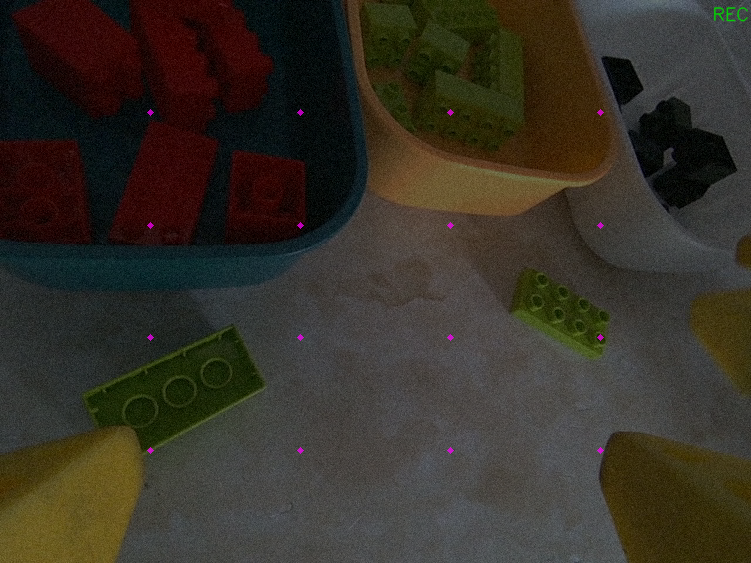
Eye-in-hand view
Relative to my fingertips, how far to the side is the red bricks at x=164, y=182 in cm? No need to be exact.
left 9
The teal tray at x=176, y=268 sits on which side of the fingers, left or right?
left
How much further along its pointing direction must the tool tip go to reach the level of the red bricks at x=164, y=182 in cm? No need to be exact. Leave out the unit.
14
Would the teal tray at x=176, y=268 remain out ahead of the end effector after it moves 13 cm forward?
No
